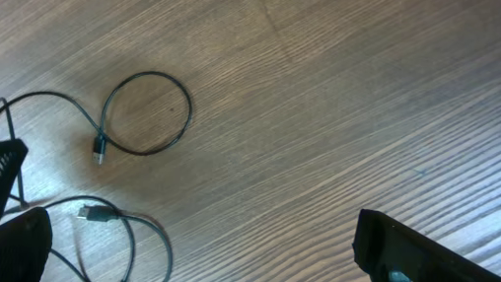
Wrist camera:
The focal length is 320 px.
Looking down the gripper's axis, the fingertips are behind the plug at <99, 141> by 25 cm.
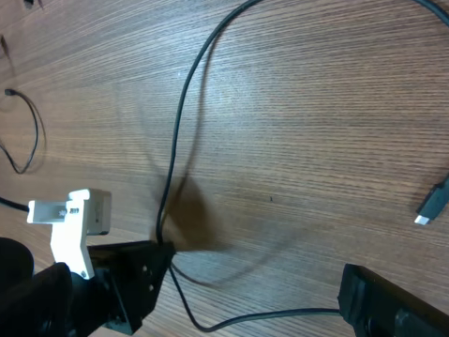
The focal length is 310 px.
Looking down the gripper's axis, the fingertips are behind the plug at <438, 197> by 10 cm.
